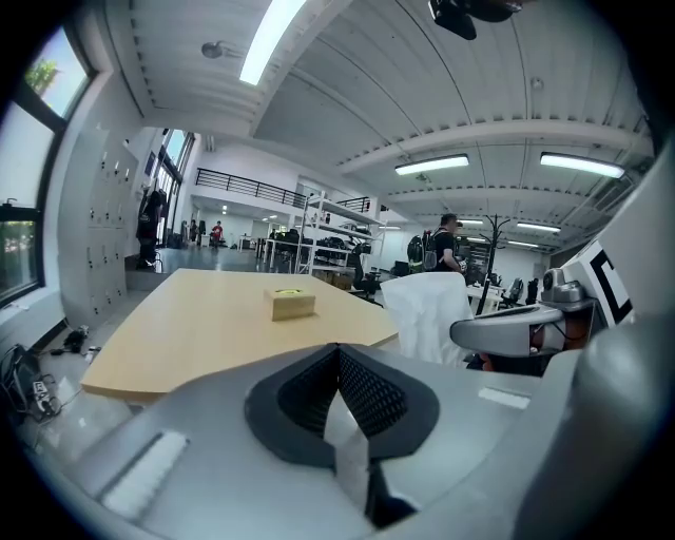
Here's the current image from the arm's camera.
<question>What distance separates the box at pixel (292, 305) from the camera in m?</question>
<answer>It's roughly 0.51 meters from the lens.</answer>
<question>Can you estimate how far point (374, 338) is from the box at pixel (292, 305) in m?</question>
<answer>About 0.29 meters, straight-line.</answer>
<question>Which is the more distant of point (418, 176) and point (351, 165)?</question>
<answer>Point (351, 165), by depth.</answer>
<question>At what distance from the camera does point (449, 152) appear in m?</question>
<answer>It's roughly 1.84 meters from the lens.</answer>
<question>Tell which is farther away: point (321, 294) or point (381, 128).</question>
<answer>point (381, 128)</answer>
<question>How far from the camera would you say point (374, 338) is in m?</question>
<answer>0.48 meters, roughly.</answer>
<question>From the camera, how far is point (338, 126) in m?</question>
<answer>About 1.89 meters from the camera.</answer>
